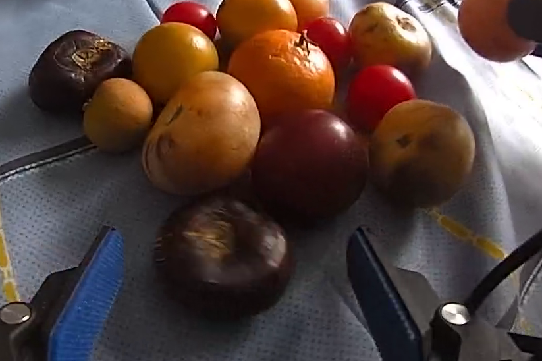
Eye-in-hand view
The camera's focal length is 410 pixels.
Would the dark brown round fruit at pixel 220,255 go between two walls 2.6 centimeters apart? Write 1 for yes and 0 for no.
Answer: 0
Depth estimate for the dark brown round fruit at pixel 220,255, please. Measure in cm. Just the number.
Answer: 11.3
